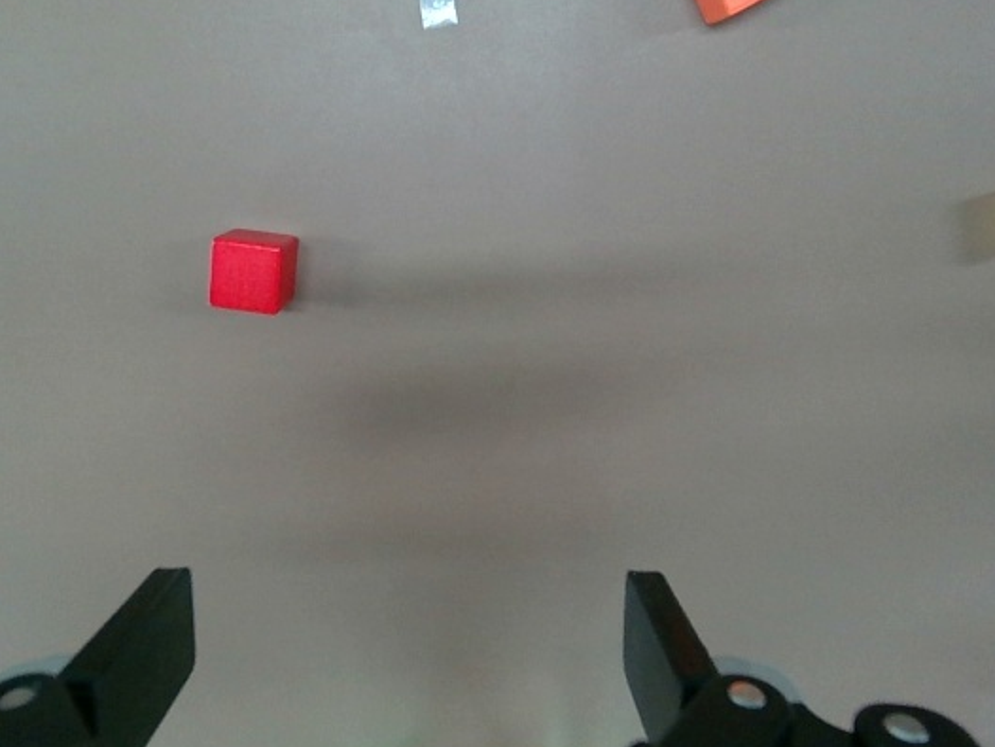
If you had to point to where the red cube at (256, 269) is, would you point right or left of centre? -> left
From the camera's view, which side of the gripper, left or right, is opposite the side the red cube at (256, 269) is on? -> right
